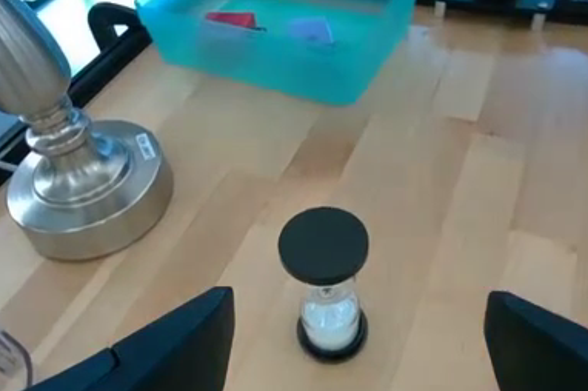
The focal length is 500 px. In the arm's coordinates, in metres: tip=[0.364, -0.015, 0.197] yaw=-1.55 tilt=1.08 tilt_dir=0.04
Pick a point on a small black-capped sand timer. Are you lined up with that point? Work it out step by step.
Small black-capped sand timer: at (325, 284)
Spot straight below the gripper: below the image
Offset right in the image ≈ -0.007 m
Offset up in the image ≈ 0.082 m
Image right, in the arm's axes = (cos(yaw), sin(yaw)) = (cos(-1.55), sin(-1.55)) = (0.021, -1.000)
Image up, in the arm's axes = (-sin(yaw), cos(yaw)) = (1.000, 0.021)
Move = offset right × image right + offset up × image up = -0.007 × (0.021, -1.000) + 0.082 × (1.000, 0.021) = (0.082, 0.009) m
New position = tip + move = (0.364, -0.015) + (0.082, 0.009) = (0.446, -0.006) m
Length of the move = √(0.082² + 0.009²) = 0.082 m
Lined up (within 0.02 m)? 0.082 ≥ 0.02, so no
